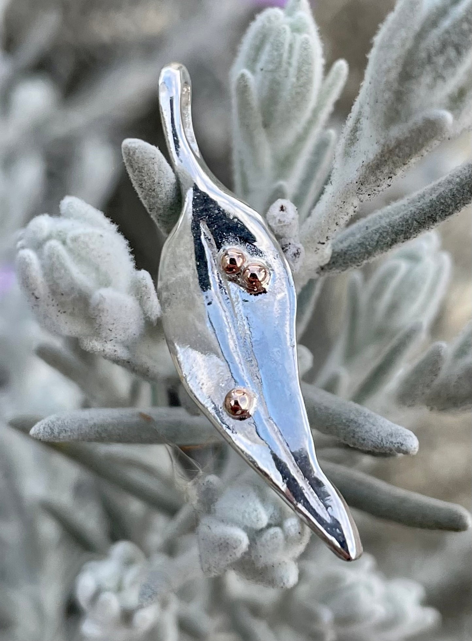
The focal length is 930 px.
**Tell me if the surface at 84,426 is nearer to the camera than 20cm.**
yes

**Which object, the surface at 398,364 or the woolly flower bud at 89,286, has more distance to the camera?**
surface at 398,364

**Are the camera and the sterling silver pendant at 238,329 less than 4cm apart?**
no

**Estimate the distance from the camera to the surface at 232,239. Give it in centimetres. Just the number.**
7.4

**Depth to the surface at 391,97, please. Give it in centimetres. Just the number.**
7.3

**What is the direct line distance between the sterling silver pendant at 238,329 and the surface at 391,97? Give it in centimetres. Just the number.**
2.2

